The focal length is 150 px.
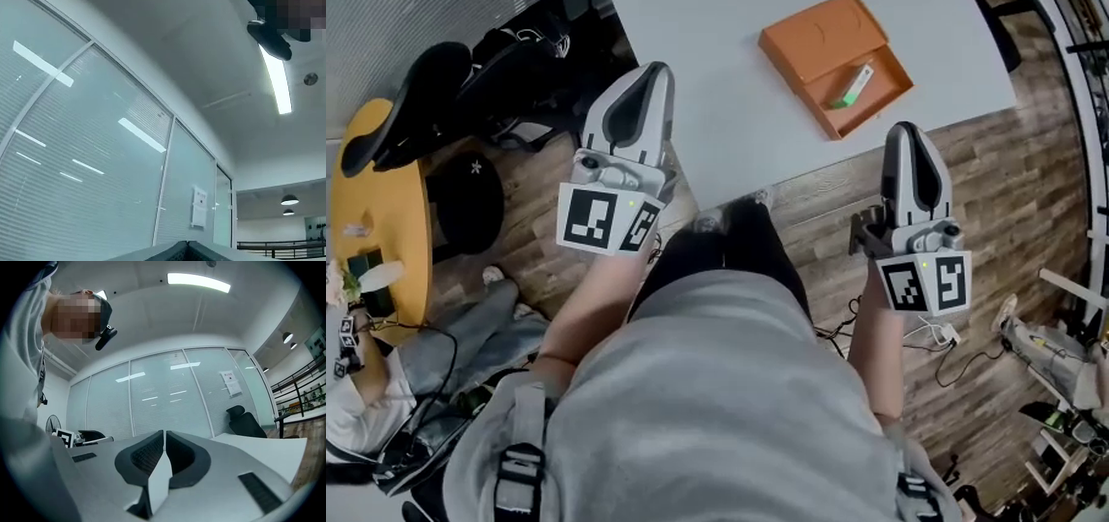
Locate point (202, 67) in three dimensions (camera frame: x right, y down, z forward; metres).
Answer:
(0.695, -1.205, 2.687)

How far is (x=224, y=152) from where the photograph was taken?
303.5 cm

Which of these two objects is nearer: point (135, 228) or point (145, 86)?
point (135, 228)

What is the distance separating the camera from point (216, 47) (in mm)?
2361

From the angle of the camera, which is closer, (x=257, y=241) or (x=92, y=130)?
(x=92, y=130)

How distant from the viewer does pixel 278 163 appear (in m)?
2.732

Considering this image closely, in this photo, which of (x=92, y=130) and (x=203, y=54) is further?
(x=203, y=54)

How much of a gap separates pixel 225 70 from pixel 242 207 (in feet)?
23.646

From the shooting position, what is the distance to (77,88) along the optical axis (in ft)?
3.371

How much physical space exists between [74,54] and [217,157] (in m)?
2.502

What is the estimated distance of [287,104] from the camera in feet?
6.003

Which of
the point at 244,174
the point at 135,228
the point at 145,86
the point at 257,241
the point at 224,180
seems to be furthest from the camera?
the point at 257,241

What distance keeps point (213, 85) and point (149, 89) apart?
1810 millimetres

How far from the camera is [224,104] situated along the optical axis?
3225 mm

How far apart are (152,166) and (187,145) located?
760 mm

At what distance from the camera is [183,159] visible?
1.709m

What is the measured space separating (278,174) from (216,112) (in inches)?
81.83

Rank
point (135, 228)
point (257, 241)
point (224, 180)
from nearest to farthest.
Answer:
point (135, 228), point (224, 180), point (257, 241)

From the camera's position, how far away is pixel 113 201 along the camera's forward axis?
2.962 feet

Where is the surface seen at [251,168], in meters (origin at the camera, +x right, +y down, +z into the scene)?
(2.172, 0.861, 3.114)

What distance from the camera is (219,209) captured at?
2.128 meters

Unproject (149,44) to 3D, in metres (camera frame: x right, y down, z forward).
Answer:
(-0.206, -1.184, 2.011)

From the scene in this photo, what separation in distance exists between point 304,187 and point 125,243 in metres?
8.861
